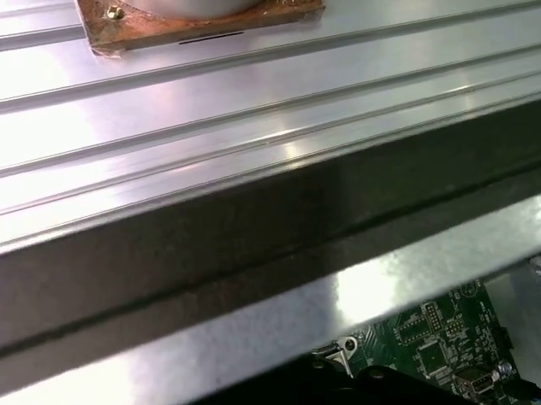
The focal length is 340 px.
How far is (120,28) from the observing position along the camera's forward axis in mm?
205

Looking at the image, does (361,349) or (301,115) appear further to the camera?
(301,115)

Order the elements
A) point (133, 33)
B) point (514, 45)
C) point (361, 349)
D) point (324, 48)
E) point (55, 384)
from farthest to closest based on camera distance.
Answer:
point (514, 45) → point (324, 48) → point (133, 33) → point (361, 349) → point (55, 384)

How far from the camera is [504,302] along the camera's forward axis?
0.737ft

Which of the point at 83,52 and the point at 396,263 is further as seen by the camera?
the point at 83,52

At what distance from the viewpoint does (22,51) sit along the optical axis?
20.0 centimetres

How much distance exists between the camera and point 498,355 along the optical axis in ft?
0.660

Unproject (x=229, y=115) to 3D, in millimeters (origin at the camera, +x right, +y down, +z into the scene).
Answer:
(-26, -55, 215)

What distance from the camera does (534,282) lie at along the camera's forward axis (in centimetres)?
23.2

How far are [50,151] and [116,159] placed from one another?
0.120ft

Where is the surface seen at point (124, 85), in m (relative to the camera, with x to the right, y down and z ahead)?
(-0.090, -0.072, 0.208)

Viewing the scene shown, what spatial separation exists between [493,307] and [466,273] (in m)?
0.230

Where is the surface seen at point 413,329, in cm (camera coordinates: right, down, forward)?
(8.2, 7.3, 19.3)

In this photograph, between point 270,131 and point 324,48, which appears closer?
point 270,131

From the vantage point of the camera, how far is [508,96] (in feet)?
0.848

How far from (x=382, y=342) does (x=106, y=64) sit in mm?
232

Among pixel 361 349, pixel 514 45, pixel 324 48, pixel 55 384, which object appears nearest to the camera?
pixel 55 384

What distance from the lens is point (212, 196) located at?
34mm

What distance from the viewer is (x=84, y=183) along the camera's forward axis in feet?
0.621

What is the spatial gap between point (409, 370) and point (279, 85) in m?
0.191

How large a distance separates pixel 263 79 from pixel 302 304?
21.3 centimetres

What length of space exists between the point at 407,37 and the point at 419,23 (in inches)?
0.67

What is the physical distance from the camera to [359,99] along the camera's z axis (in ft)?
0.770
